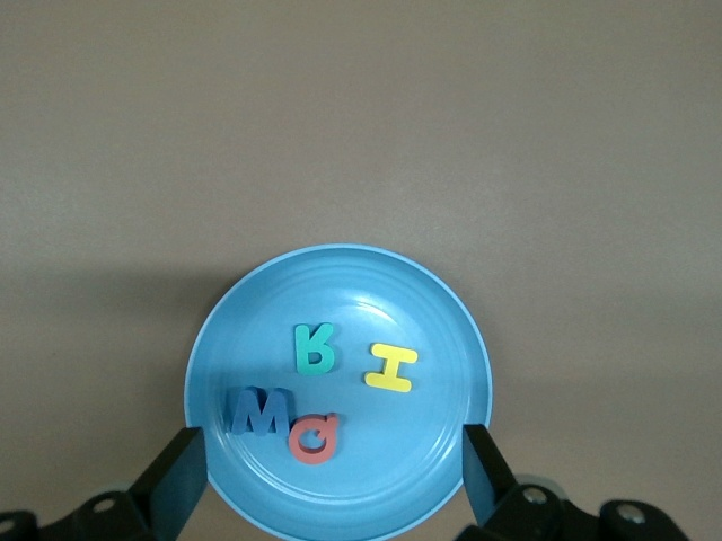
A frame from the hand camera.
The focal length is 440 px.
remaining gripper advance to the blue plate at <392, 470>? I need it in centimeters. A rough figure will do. Around 13 centimeters forward.
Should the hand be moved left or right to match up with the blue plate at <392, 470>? The blue plate at <392, 470>? right.
